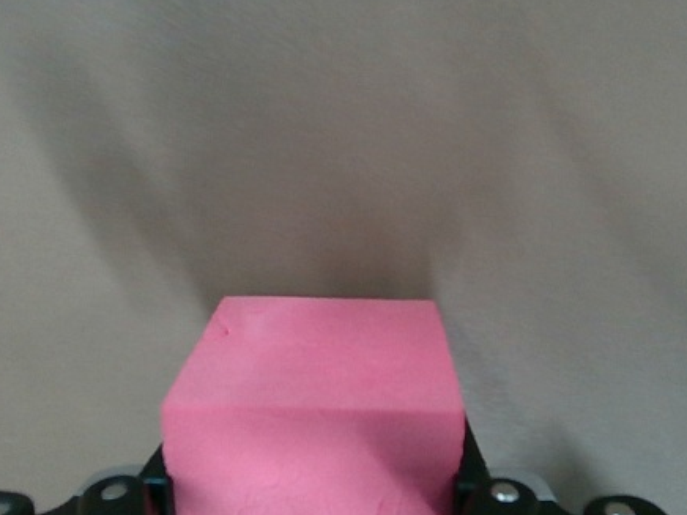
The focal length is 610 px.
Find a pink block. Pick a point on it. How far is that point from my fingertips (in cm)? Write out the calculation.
Where the fingertips would meet: pixel (324, 456), depth ≈ 16.4 cm
Pink block: pixel (314, 408), depth ≈ 11.5 cm
Forward = object depth − fingertip depth = 11.5 − 16.4 = -4.9 cm
Right of the fingertips ≈ 0.1 cm
Down from the fingertips ≈ -2.8 cm
Straight-line distance = √(forward² + right² + down²) = √((-4.9)² + 0.1² + (-2.8)²) = 5.6 cm
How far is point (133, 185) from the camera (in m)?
0.175
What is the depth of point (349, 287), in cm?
18.2
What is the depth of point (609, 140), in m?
0.171
